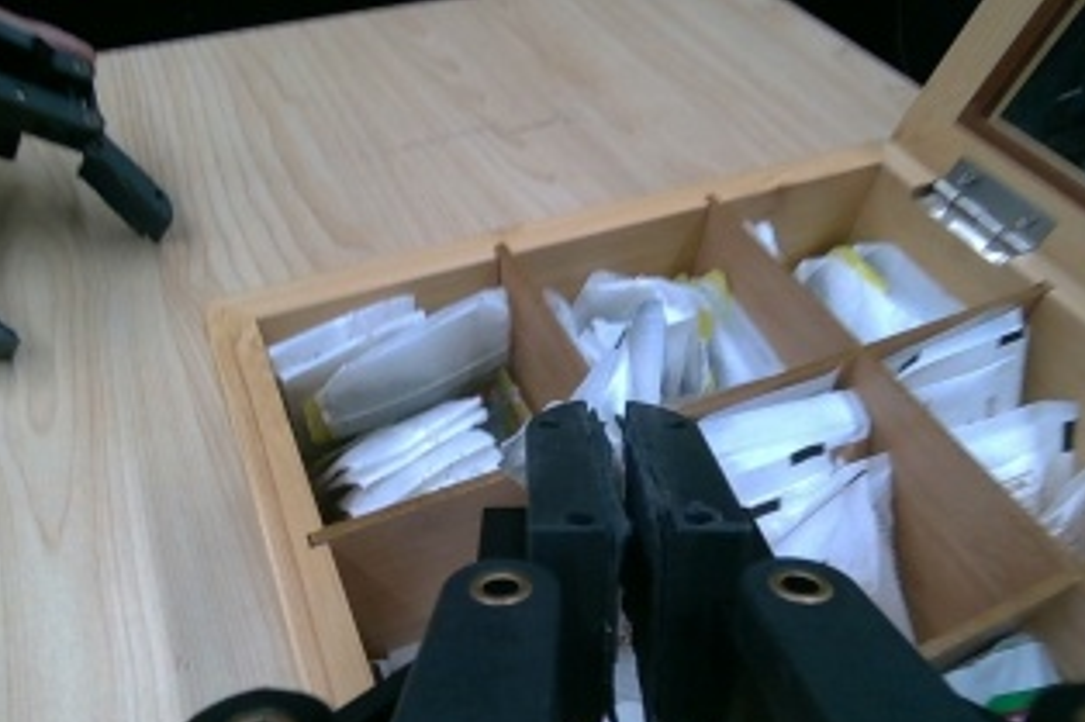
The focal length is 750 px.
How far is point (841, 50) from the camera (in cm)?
46.6
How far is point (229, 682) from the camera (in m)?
0.20
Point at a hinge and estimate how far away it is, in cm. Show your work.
Pixel: (969, 202)
Endpoints: (937, 181), (1030, 247)
Size in pixels = √((1030 − 937)² + (247 − 181)²) = 114 px
Physical size ≈ 3.6 cm
Depth = focal length × physical size ÷ size in pixels = 750 × 3.6 ÷ 114 = 23.7 cm
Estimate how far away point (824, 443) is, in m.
0.19
